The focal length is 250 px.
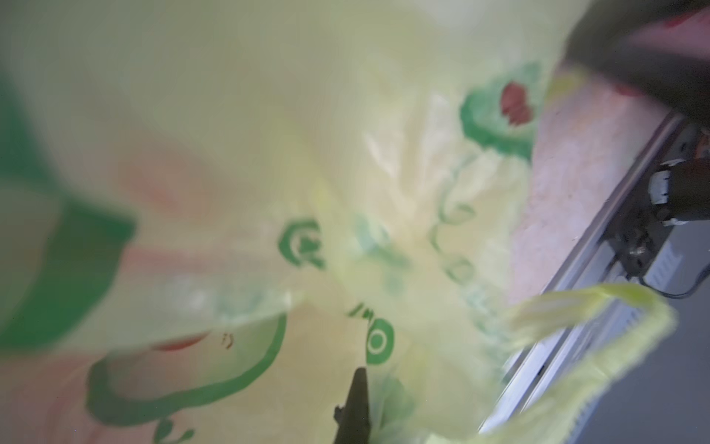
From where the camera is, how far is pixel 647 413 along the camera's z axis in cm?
29.2

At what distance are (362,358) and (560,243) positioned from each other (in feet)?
0.757

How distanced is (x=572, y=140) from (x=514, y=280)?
157 mm

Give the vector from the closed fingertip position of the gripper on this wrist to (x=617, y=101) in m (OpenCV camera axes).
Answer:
(0.292, -0.193, 0.188)

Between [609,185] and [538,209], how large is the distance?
112 millimetres

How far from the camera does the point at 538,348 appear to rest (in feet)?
0.806

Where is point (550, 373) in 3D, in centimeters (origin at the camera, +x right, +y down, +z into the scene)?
(18.9, 13.1, 24.9)

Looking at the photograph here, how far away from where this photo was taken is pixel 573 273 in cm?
26.2

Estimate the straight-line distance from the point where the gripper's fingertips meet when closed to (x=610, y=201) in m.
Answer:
0.342

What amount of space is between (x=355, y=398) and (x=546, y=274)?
25.6 centimetres

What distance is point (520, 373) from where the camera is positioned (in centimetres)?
23.8

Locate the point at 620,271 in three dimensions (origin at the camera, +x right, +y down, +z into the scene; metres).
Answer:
(0.294, 0.040, 0.282)

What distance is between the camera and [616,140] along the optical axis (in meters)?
0.282

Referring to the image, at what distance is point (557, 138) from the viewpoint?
0.835ft

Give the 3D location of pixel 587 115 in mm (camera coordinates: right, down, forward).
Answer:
(243, -119, 268)

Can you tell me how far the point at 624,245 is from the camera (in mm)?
272

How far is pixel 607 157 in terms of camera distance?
10.96 inches

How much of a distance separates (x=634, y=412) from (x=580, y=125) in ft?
1.026

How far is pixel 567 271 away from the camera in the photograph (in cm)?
25.9

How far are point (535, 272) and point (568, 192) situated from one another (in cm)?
8.9
